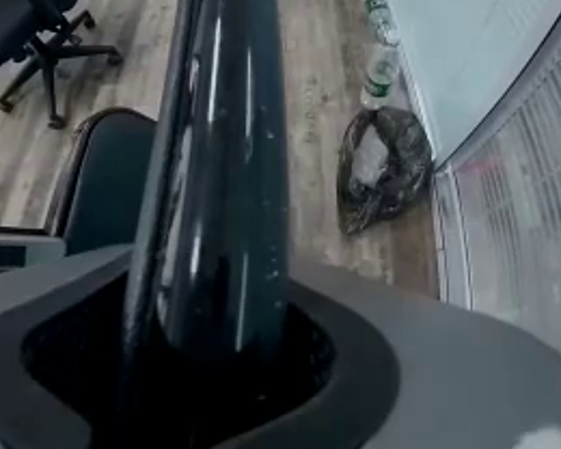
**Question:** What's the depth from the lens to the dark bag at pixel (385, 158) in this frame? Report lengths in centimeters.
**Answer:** 91.1 cm

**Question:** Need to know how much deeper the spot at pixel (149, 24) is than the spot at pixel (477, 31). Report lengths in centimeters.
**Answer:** 59.8 cm

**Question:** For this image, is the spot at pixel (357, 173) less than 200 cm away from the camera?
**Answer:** Yes

